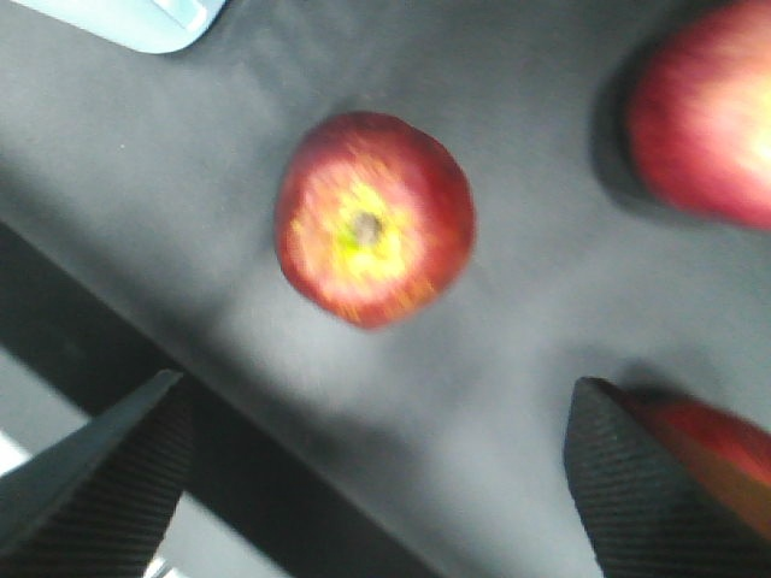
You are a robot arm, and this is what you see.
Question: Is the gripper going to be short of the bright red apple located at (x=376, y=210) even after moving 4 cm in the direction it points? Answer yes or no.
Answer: yes

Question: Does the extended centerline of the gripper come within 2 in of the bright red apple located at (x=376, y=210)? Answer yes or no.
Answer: yes

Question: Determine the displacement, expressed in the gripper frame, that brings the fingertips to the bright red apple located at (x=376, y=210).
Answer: left by 0.3 cm, up by 2.2 cm, forward by 7.8 cm

